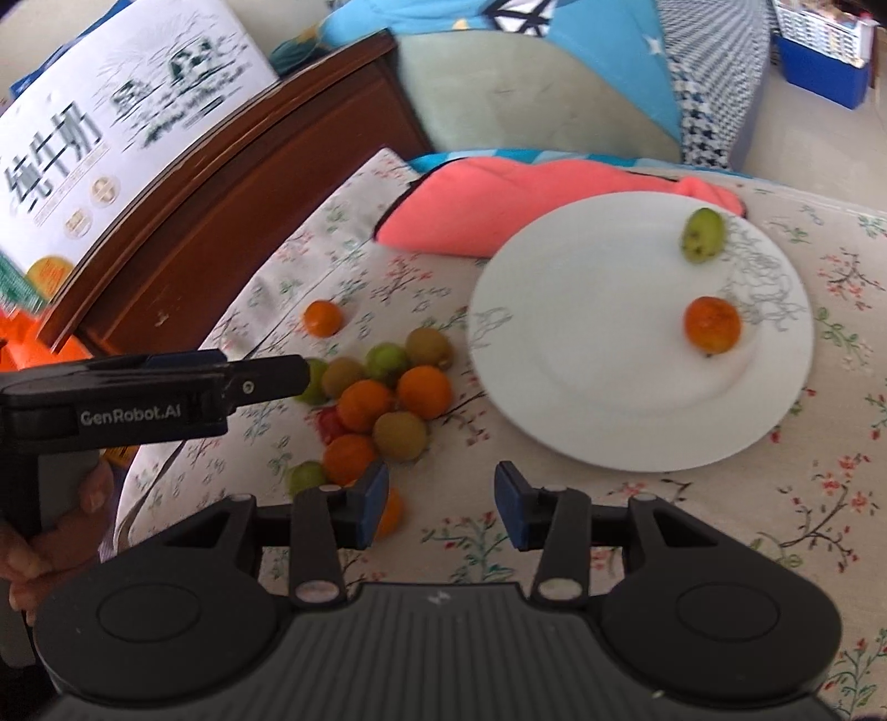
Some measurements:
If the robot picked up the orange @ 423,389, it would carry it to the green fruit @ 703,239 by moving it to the right in the frame.
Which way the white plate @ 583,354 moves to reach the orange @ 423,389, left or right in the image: left.
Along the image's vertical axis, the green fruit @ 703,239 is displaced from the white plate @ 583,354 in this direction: up.
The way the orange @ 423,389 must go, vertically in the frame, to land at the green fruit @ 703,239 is up.
